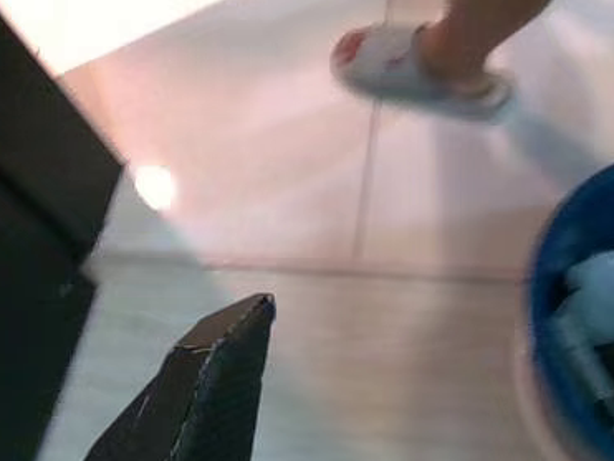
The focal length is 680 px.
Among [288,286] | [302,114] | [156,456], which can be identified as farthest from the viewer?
[302,114]

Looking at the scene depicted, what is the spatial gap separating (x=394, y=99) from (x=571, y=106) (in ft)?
0.771

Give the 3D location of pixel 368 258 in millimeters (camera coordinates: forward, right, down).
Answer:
(809, 75, 33)

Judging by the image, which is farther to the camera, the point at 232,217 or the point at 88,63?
the point at 88,63

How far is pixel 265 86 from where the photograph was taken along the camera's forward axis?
0.953 m

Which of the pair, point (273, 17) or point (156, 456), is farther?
point (273, 17)

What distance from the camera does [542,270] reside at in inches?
19.30

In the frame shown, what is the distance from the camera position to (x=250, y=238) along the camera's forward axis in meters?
0.847

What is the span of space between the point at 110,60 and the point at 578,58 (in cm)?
66.7

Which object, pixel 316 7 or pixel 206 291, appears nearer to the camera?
pixel 206 291

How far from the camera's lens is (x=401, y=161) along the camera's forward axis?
0.865 metres

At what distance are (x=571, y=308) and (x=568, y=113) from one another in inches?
14.57

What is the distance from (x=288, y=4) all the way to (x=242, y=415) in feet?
3.262

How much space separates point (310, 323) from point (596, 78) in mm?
501

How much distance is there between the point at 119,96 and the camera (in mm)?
984

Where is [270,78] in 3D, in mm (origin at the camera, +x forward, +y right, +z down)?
(960, -49, -214)

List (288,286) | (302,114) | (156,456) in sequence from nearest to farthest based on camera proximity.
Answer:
1. (156,456)
2. (288,286)
3. (302,114)

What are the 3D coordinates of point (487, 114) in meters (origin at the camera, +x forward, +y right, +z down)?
(0.867, 0.237, -0.153)

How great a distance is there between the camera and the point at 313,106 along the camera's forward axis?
92.6 cm

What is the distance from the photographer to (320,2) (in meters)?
1.015

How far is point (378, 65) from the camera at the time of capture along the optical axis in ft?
2.917

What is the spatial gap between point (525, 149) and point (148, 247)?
490 mm

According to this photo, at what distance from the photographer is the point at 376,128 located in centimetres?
89.4
